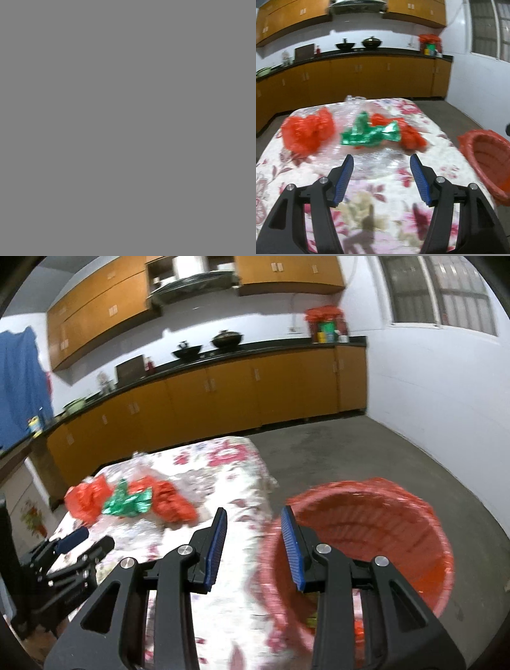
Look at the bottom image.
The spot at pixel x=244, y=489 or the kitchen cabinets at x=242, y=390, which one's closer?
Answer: the spot at pixel x=244, y=489
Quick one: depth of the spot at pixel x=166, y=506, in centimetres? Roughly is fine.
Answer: 29 centimetres
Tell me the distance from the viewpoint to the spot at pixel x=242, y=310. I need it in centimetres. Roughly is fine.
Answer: 168 centimetres
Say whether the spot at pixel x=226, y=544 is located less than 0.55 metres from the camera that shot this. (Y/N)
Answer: Y
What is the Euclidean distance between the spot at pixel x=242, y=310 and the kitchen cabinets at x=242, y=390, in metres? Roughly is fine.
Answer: 1.05 metres
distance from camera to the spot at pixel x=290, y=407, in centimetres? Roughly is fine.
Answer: 175 centimetres
